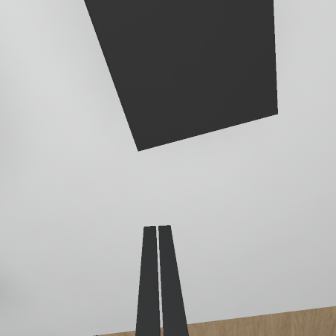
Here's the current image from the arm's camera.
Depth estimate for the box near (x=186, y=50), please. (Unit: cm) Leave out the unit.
8

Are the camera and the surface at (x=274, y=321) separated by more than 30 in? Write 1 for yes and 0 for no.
1

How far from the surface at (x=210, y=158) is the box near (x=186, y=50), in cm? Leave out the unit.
8

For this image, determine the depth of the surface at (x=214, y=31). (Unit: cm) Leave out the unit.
8

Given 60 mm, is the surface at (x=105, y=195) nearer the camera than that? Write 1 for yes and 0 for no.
0

